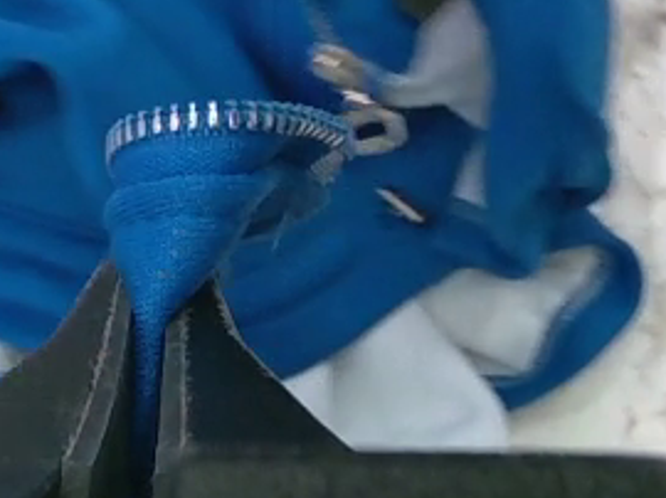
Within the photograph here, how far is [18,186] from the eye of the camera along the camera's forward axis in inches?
15.96

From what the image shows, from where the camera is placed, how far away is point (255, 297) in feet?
1.265

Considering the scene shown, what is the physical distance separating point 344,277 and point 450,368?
54 millimetres

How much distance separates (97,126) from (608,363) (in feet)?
0.755

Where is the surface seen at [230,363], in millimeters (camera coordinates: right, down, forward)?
(-11, 12, 103)

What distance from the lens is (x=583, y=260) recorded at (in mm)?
418

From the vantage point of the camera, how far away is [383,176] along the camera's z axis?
1.331 feet

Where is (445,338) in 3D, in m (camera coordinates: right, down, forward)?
(0.044, 0.035, 0.401)

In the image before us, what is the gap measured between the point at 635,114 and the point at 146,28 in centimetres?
22.6

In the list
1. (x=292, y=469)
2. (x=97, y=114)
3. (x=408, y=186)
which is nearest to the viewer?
(x=292, y=469)

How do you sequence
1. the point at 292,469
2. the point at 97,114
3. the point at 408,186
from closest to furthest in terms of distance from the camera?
the point at 292,469 → the point at 97,114 → the point at 408,186

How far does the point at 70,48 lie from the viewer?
1.147 feet

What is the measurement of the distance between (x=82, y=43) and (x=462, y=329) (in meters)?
0.191

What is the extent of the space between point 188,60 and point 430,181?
0.111 metres

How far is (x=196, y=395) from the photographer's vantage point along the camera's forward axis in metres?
0.093

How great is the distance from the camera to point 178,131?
119 millimetres

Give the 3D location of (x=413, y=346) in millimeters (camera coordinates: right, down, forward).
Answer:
(31, 38, 398)

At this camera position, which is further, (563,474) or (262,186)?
(262,186)

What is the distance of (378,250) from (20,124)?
158mm

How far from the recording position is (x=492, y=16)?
0.283 m

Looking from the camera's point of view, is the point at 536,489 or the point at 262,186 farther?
the point at 262,186

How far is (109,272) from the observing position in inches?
5.29
